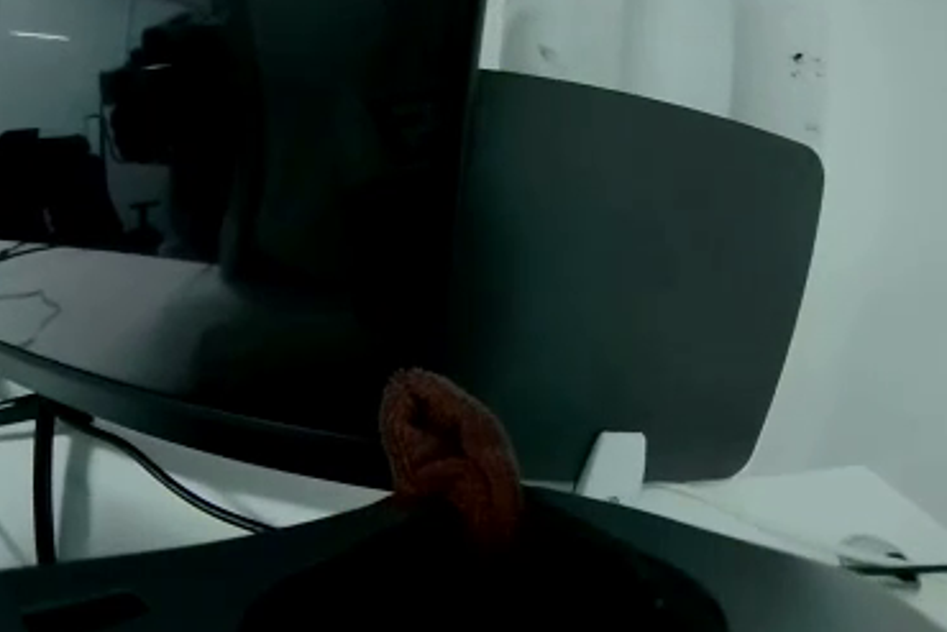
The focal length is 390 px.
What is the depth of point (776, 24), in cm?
21.6
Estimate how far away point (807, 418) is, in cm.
27.7
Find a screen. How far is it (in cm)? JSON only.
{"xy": [638, 277], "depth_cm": 20.2}
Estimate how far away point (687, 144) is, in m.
0.186
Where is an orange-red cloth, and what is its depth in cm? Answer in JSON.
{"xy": [449, 443], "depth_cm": 9.8}
